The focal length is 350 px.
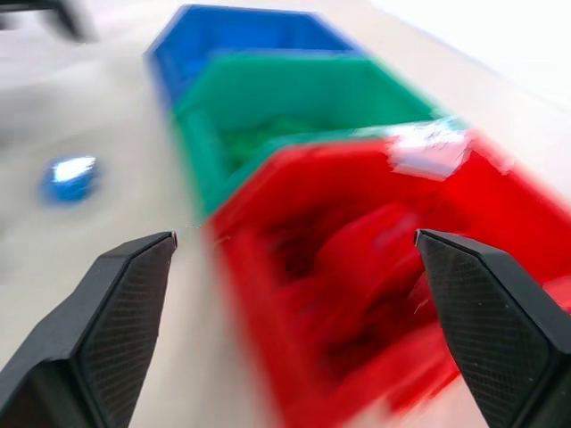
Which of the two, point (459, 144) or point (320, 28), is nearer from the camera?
point (459, 144)

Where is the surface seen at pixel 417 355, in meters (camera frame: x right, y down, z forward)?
(0.046, 0.047, 0.116)

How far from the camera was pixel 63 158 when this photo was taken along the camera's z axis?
26.7 cm

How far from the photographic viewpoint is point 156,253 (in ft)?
0.28

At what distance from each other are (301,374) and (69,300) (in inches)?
3.87

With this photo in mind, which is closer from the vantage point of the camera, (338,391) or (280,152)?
(338,391)

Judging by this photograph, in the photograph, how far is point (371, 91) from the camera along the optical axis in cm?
30.1

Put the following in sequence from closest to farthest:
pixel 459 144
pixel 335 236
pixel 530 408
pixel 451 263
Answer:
pixel 530 408 < pixel 451 263 < pixel 335 236 < pixel 459 144

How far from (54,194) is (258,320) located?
16.4 cm

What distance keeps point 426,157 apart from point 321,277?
10.6cm

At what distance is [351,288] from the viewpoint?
0.546ft

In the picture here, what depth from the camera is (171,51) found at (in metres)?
0.34

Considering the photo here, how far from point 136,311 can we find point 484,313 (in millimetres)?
72

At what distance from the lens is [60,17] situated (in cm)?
27.7

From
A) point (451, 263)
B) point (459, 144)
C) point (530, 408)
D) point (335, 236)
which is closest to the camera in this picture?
point (530, 408)

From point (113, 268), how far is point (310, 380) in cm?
9.2

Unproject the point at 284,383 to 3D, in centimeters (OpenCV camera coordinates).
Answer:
(0.1, 6.8, 14.0)

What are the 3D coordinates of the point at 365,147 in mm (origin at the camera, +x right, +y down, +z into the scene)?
(47, -37, 196)

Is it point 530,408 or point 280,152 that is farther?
point 280,152

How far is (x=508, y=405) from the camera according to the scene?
65 mm

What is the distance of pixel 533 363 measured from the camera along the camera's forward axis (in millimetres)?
58

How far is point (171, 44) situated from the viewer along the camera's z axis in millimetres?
336

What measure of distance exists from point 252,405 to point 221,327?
43 millimetres
